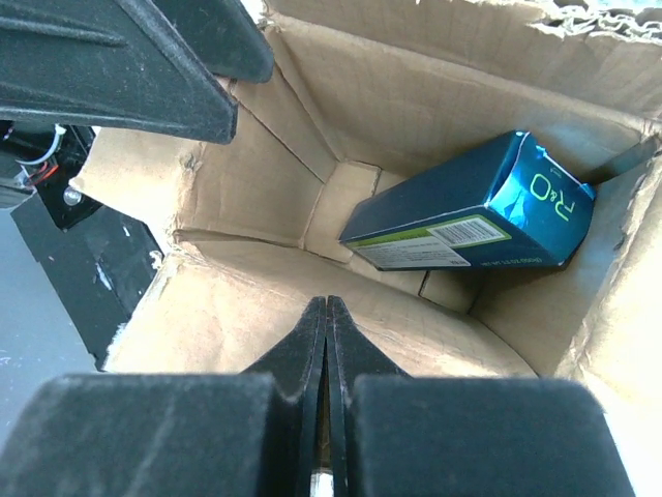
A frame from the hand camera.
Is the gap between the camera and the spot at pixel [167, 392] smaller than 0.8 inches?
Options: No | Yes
No
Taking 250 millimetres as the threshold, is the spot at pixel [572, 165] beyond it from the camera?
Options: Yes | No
No
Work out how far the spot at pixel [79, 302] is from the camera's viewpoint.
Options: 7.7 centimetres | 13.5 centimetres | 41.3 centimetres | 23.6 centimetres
41.3 centimetres
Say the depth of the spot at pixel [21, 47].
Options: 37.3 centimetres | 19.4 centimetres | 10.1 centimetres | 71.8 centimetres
10.1 centimetres
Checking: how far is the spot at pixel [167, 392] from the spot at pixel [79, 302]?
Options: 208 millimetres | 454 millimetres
454 millimetres
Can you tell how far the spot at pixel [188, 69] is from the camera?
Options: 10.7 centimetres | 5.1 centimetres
10.7 centimetres
